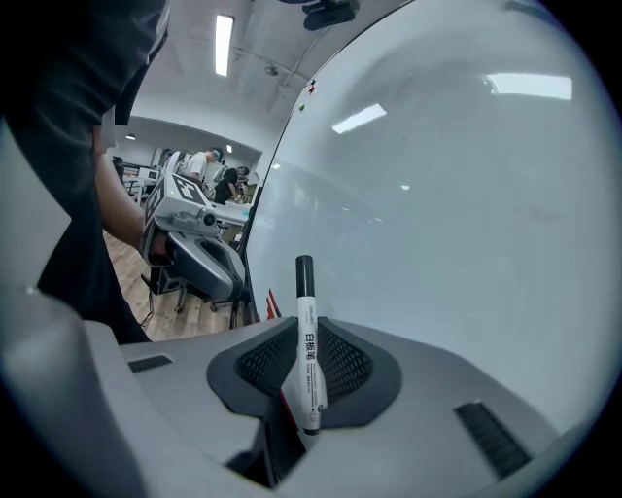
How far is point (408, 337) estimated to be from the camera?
0.074 metres

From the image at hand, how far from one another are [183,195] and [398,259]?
241 millimetres

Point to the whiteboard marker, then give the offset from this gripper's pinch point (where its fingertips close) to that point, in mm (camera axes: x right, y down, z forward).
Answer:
(306, 336), offset (3, 16, -2)

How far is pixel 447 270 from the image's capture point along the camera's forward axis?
6.5 cm

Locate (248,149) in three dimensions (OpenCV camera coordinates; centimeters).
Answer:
(-152.0, -234.7, 297.6)

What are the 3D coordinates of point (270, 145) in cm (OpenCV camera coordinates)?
(-98.0, -242.4, 301.9)

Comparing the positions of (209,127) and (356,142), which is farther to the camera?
(209,127)

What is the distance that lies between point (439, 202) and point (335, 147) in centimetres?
18.2

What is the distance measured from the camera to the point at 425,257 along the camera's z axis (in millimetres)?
78

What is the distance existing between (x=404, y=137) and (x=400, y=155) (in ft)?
0.065

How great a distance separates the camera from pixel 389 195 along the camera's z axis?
109 mm

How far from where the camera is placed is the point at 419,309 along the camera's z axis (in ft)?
0.242

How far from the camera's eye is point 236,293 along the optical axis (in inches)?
5.25

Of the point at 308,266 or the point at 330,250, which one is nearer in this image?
the point at 308,266

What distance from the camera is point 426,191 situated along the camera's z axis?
3.28 inches

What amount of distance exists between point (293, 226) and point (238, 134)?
3.812 metres

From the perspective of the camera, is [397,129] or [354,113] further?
[354,113]

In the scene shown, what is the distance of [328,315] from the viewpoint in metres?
0.139
